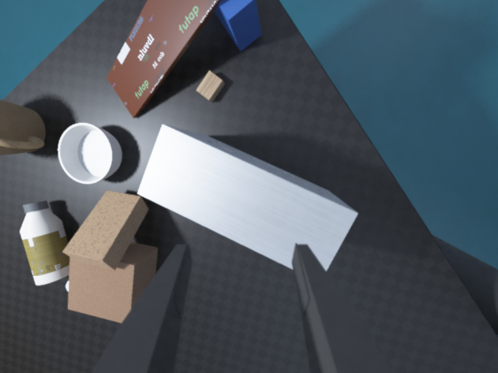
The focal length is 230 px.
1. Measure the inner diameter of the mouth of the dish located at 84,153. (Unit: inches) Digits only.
3.3
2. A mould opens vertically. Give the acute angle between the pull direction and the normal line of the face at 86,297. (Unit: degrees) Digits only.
0
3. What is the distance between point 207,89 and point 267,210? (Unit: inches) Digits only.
8.1
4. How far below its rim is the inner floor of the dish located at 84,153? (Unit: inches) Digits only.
1.0
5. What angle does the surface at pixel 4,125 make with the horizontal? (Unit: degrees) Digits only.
87
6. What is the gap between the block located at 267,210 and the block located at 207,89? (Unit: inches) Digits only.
1.9
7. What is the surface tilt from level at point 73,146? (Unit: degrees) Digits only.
74
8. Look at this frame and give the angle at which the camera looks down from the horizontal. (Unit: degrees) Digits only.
79
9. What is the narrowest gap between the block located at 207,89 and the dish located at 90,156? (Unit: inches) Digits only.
5.8
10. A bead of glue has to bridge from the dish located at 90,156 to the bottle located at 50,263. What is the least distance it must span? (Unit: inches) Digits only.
2.9
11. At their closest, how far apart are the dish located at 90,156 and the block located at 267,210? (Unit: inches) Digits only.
4.3
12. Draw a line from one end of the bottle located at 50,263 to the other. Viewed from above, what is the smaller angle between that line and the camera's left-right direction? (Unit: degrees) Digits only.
78
